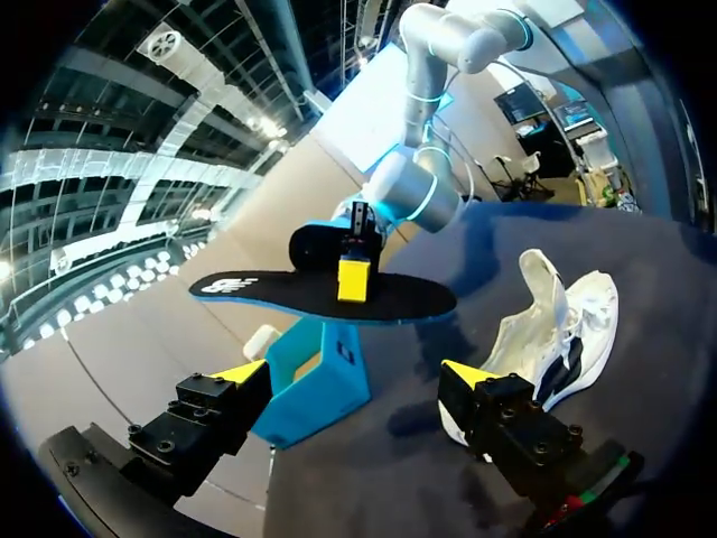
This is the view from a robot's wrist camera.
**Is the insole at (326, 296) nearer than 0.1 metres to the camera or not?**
nope

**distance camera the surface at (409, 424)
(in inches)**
12.8 inches

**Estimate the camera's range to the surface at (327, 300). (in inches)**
7.3 inches

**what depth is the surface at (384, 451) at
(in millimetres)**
307 millimetres

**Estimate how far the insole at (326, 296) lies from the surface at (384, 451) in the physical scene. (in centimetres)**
30.1 centimetres

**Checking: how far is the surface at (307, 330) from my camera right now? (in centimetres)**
77.8 centimetres

